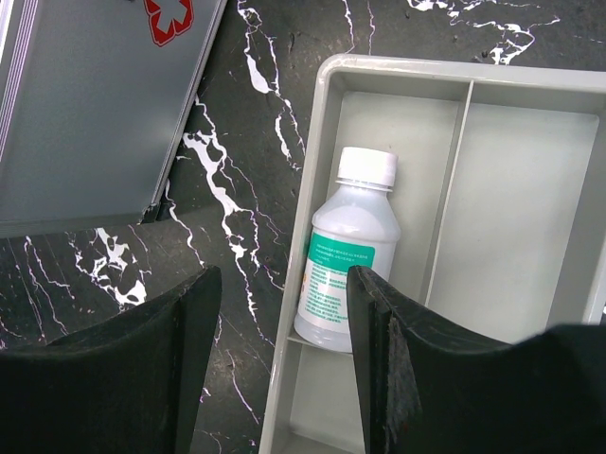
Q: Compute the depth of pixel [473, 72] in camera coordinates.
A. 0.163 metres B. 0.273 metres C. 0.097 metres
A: A. 0.163 metres
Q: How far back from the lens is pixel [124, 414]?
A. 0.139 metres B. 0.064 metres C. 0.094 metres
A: B. 0.064 metres
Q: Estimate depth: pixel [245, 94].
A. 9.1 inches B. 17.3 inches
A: A. 9.1 inches
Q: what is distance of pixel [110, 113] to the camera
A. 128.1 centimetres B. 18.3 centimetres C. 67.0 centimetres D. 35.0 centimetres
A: B. 18.3 centimetres
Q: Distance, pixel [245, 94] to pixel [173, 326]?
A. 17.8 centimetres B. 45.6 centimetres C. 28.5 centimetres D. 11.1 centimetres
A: A. 17.8 centimetres
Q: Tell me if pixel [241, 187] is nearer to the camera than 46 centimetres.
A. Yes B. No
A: A. Yes
